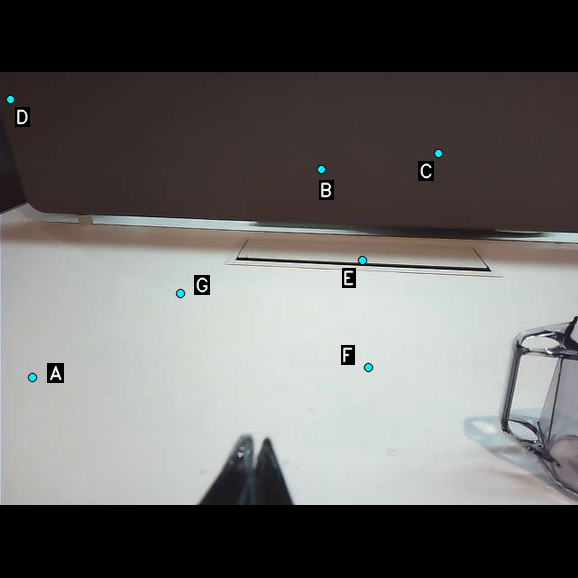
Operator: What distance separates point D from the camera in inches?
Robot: 25.4 inches
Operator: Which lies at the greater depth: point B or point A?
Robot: Point B
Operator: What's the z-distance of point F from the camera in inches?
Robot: 15.4 inches
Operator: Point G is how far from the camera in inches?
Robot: 20.9 inches
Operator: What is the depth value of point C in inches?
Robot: 24.8 inches
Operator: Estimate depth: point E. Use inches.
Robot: 24.9 inches
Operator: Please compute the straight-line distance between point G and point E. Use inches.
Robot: 10.9 inches
